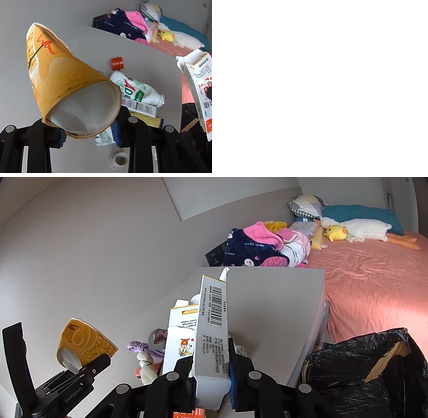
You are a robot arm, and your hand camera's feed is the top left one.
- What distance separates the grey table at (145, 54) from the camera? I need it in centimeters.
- About 45.7cm
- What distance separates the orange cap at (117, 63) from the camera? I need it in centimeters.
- About 32.8cm
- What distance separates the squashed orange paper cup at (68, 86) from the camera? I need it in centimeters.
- About 5.9cm
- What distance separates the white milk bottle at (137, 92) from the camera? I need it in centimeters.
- About 26.9cm
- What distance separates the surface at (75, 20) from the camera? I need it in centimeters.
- About 47.2cm
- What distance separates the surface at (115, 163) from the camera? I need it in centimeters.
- About 18.5cm
